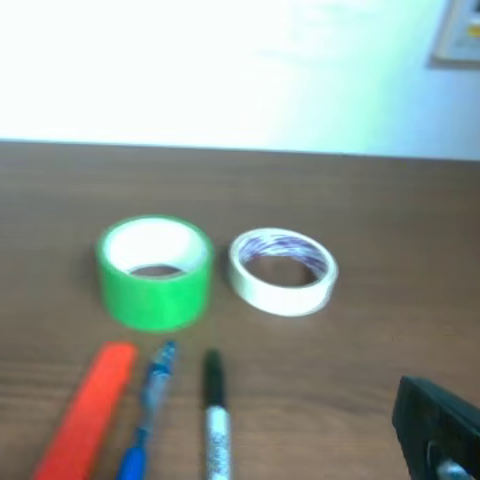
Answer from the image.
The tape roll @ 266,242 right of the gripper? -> yes
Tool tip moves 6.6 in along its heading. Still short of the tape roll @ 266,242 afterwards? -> yes
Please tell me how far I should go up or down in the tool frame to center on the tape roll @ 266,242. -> down 4.2 in
